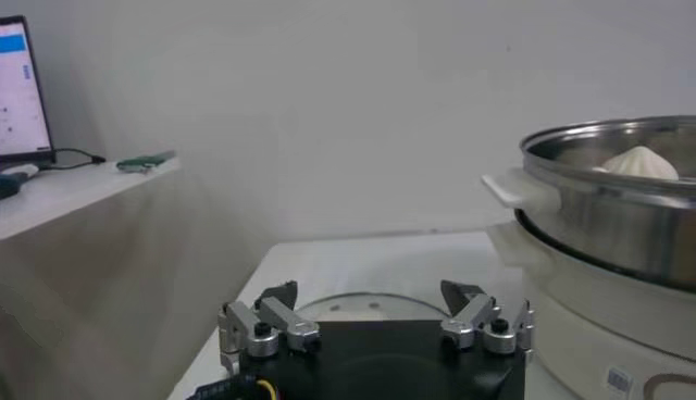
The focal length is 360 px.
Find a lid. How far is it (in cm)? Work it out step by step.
Pixel: (351, 305)
Edges: (302, 307), (433, 306)
Size in the image = sqrt((433 - 302)**2 + (307 - 306)**2) = 131 px
Physical size ~ 18.2 cm
Distance = focal length * physical size / size in the image = 360 * 18.2 / 131 = 50.0 cm
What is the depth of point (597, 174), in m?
0.25
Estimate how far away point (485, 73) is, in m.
0.60
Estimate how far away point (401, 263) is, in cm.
60.3
